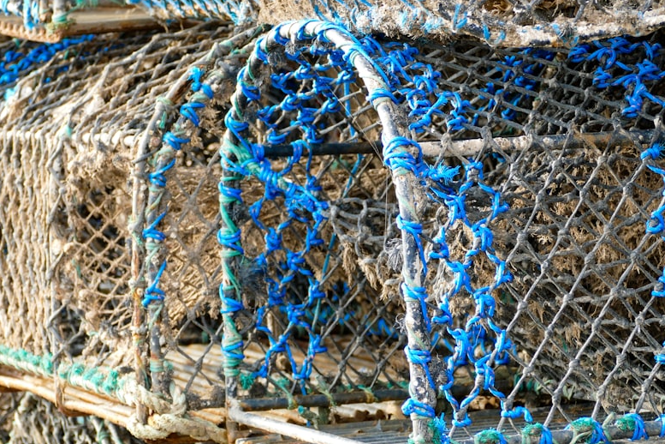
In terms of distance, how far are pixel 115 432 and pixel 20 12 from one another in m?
1.27

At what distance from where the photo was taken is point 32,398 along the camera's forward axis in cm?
358

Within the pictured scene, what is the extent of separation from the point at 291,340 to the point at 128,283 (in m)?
0.46

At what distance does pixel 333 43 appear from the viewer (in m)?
2.17

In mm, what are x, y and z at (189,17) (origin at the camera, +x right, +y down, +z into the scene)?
(-412, -588, 3151)

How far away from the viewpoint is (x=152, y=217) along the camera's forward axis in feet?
8.38

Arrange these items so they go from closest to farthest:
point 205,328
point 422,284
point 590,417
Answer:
point 422,284, point 590,417, point 205,328

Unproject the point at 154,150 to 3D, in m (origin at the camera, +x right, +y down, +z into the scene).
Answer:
(-0.42, -0.17, 2.57)

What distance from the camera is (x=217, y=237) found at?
8.77 ft

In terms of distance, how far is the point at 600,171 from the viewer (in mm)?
2310

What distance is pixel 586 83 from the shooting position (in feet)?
7.71

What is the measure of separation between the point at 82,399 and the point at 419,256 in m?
1.38

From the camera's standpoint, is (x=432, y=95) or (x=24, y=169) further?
(x=24, y=169)

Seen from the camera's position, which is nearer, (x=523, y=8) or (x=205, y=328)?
(x=523, y=8)

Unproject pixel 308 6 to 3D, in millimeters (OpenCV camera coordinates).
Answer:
(-53, -480, 2442)

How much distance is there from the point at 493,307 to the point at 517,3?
0.57m

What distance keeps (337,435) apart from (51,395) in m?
0.96

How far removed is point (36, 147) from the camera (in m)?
3.02

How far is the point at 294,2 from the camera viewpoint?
2.48 metres

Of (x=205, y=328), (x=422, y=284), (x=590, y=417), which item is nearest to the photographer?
(x=422, y=284)

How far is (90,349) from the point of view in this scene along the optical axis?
2.99 meters

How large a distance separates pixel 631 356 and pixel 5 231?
71.5 inches
